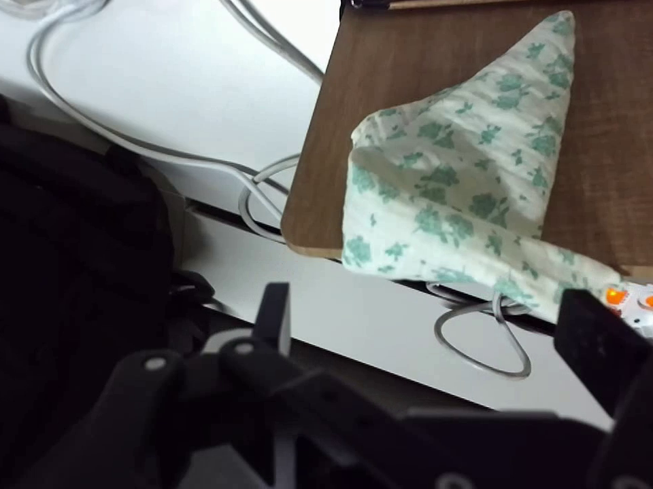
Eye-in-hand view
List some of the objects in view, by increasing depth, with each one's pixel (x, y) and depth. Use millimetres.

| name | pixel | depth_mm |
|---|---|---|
| green floral white cloth | [454, 184] | 262 |
| white cable | [289, 161] | 535 |
| white cable | [498, 301] | 570 |

